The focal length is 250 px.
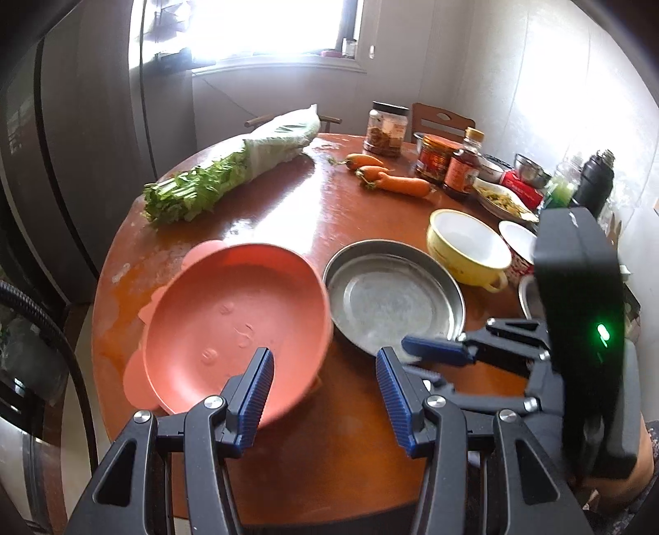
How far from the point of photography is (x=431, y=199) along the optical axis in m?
0.422

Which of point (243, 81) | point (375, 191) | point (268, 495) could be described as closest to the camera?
point (268, 495)

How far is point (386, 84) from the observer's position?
3.463 feet

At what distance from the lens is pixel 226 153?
32.9 centimetres

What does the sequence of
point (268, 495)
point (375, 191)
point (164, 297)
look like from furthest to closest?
1. point (375, 191)
2. point (164, 297)
3. point (268, 495)

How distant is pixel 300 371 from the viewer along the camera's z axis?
15.0 centimetres

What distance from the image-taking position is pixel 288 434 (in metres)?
0.153

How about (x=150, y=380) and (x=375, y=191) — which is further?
(x=375, y=191)

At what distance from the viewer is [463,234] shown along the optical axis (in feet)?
1.009

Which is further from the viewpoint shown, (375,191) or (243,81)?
(243,81)

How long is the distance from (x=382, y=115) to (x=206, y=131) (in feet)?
3.477

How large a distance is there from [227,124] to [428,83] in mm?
1194

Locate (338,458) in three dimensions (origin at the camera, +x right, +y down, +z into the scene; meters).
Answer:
(0.008, 0.116, 0.145)

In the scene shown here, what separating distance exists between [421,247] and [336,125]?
1254 mm

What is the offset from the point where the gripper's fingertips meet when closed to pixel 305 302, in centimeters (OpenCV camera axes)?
(-1.6, -2.3, 6.2)

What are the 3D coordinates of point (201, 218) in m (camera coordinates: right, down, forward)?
(-0.173, -0.096, 0.309)

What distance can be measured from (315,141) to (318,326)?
0.604 metres

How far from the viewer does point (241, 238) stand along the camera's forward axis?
287mm

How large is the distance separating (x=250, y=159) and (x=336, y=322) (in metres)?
0.288

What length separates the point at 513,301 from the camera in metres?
0.265

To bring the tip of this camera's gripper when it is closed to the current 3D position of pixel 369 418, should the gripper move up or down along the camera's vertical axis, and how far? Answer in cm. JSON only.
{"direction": "down", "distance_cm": 6.1}

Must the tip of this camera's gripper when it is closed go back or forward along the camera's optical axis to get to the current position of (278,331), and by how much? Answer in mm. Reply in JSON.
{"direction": "forward", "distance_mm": 54}

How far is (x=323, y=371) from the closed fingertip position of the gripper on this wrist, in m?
0.066

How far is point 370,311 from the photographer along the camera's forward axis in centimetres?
22.3

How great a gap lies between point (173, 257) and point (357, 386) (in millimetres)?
241

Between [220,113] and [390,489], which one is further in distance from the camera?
[220,113]

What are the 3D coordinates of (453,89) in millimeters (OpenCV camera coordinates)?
(799, -1258, 1074)
